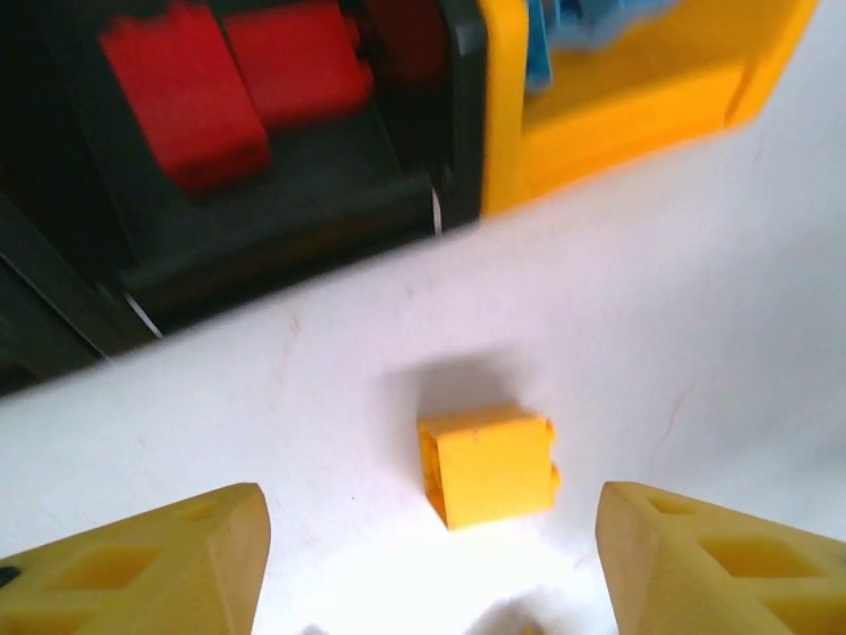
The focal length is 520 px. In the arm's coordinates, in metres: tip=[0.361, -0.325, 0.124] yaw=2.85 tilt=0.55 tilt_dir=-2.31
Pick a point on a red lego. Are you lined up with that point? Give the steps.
Red lego: pixel (172, 62)
Going straight down, the gripper lands at: (361, 423)
Error right in the image ≈ -0.058 m
Error up in the image ≈ 0.111 m
Image right, in the arm's axes = (cos(yaw), sin(yaw)) = (cos(2.85), sin(2.85)) = (-0.958, 0.287)
Image up, in the arm's axes = (-sin(yaw), cos(yaw)) = (-0.287, -0.958)
Move = error right × image right + error up × image up = -0.058 × (-0.958, 0.287) + 0.111 × (-0.287, -0.958) = (0.024, -0.123) m
Target = tip + move = (0.361, -0.325) + (0.024, -0.123) = (0.385, -0.448) m
Length of the move = √(0.024² + (-0.123)²) = 0.125 m
Lined up (within 0.02 m)? 0.125 ≥ 0.02, so no
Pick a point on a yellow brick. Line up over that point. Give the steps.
Yellow brick: pixel (489, 470)
Going straight down, the gripper lands at: (361, 423)
Error right in the image ≈ 0.038 m
Error up in the image ≈ -0.013 m
Image right, in the arm's axes = (cos(yaw), sin(yaw)) = (cos(2.85), sin(2.85)) = (-0.958, 0.287)
Image up, in the arm's axes = (-sin(yaw), cos(yaw)) = (-0.287, -0.958)
Move = error right × image right + error up × image up = 0.038 × (-0.958, 0.287) + (-0.013) × (-0.287, -0.958) = (-0.033, 0.023) m
Target = tip + move = (0.361, -0.325) + (-0.033, 0.023) = (0.328, -0.302) m
Length of the move = √((-0.033)² + 0.023²) = 0.040 m
Lined up before moving (within 0.02 m)? 0.040 ≥ 0.02, so no
